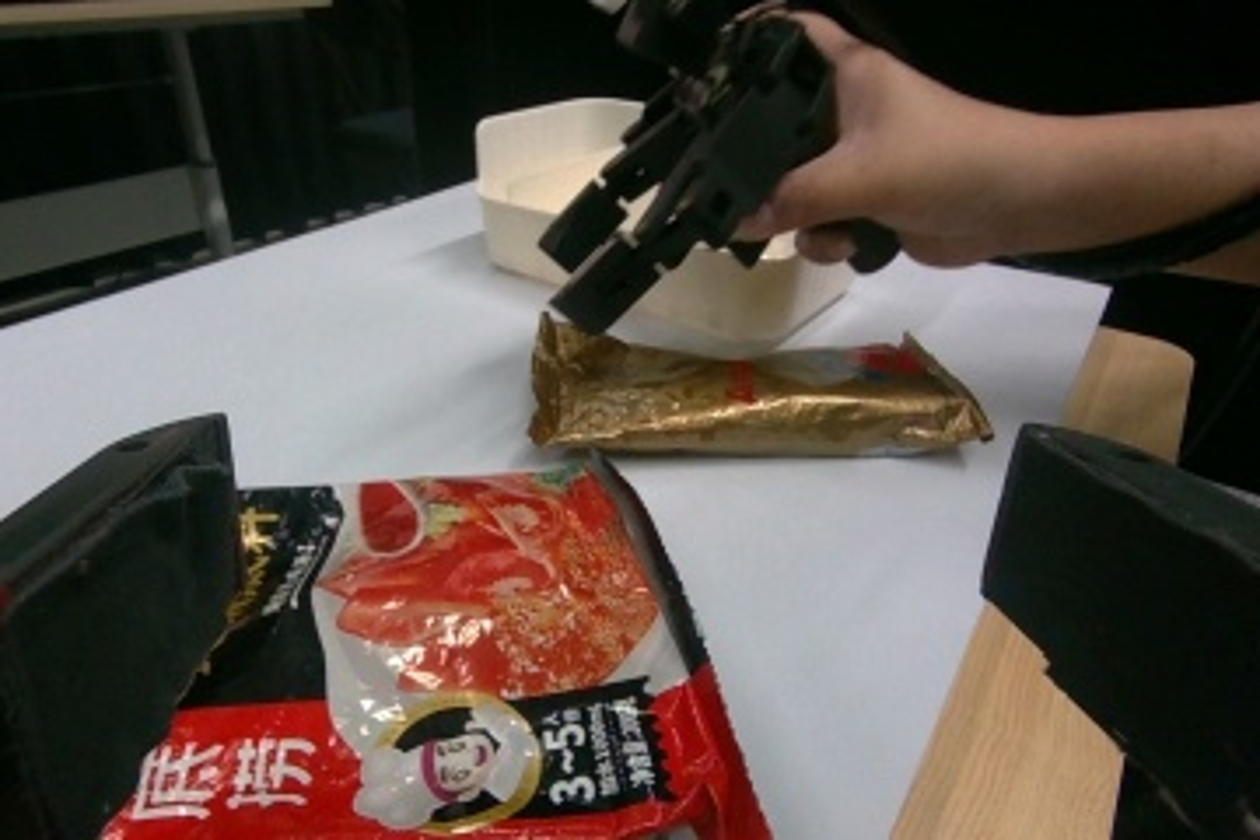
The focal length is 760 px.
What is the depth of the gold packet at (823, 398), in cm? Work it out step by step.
Physical span ~ 18.9 cm
Opposite edges: (535, 379), (985, 409)
Span in pixels = sqrt((985 - 535)**2 + (409 - 379)**2) = 451 px
Distance = focal length * physical span / span in pixels = 760 * 18.9 / 451 = 31.8 cm
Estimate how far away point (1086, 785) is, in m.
0.214
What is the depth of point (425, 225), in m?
0.602
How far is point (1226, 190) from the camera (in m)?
0.252
